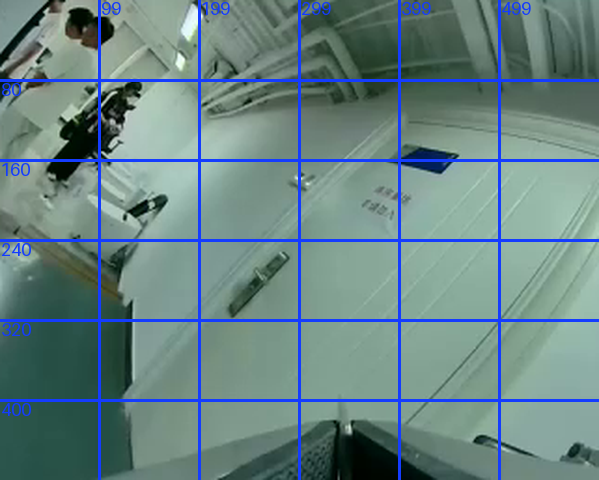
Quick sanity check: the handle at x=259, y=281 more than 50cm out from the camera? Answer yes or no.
yes
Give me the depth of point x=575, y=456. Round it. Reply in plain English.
Maybe 16cm.
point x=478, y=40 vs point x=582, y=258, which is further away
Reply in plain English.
That's point x=478, y=40.
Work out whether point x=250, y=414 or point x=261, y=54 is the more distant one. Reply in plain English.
Point x=261, y=54, by depth.
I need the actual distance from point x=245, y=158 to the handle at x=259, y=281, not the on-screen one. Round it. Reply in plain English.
That's roughly 166cm.
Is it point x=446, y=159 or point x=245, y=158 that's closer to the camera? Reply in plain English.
It looks like point x=446, y=159 is nearer.
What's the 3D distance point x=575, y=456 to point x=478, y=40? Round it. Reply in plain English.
The distance is about 143cm.
